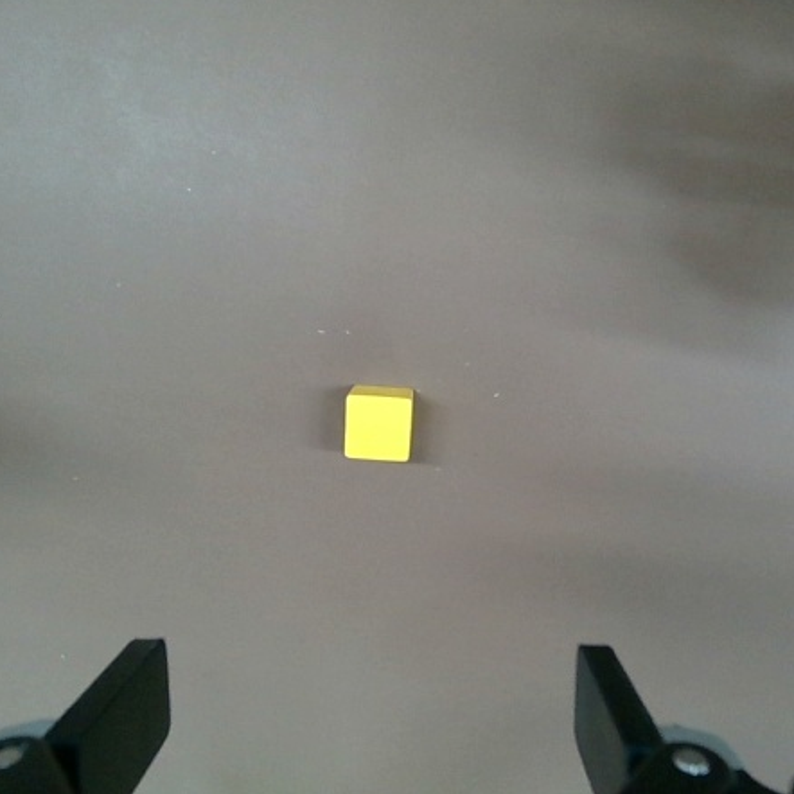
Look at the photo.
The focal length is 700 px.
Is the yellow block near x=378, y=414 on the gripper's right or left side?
left

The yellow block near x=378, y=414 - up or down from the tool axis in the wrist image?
up

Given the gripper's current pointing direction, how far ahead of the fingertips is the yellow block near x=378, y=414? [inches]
14.4

